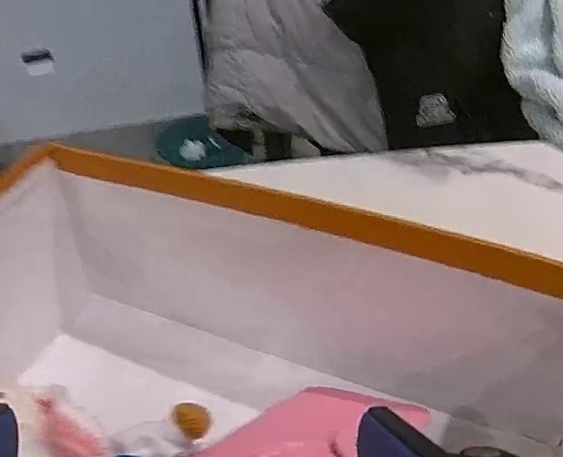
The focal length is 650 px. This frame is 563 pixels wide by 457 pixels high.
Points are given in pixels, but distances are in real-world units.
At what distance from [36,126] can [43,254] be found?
1670mm

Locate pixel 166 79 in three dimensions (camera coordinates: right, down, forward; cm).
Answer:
(-32.6, -43.6, 185.1)

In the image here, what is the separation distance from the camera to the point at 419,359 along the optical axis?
11.85 inches

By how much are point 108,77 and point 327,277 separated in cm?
167.3

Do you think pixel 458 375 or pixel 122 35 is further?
pixel 122 35

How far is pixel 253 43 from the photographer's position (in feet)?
2.717

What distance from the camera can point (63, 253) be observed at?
1.184 feet

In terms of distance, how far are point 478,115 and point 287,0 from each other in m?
0.316

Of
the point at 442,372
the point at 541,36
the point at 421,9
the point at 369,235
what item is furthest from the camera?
the point at 421,9

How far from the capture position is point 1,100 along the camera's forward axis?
5.874 feet

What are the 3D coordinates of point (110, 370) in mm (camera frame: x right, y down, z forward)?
(-95, 80, 352)

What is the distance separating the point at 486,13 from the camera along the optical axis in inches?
21.71

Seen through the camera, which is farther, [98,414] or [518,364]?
[98,414]

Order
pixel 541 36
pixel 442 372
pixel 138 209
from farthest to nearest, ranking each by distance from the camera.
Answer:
pixel 541 36
pixel 138 209
pixel 442 372

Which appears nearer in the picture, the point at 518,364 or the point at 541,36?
the point at 518,364

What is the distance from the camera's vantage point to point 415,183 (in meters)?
0.478

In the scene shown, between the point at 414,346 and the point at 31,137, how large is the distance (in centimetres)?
182.5

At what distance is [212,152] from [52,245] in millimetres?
1478

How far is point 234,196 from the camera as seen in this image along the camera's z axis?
29.3 cm

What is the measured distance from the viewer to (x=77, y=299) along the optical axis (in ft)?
1.250

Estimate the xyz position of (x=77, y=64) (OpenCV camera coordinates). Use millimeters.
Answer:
(-576, -478, 1775)

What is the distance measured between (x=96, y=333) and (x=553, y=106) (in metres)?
0.392

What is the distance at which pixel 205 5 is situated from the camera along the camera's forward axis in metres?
1.779
